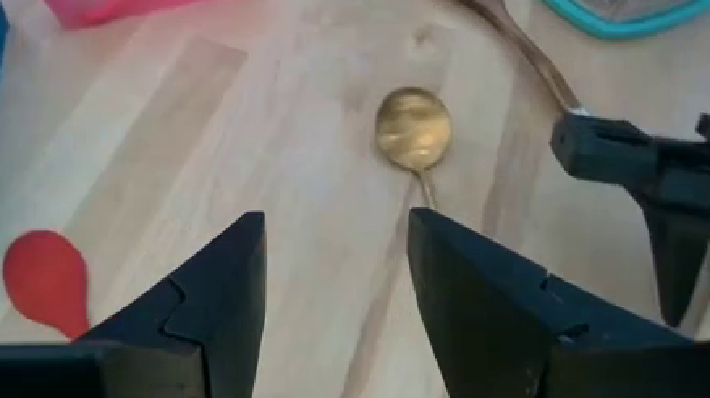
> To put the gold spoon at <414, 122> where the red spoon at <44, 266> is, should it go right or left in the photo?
left
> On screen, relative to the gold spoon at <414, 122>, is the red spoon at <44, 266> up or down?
down
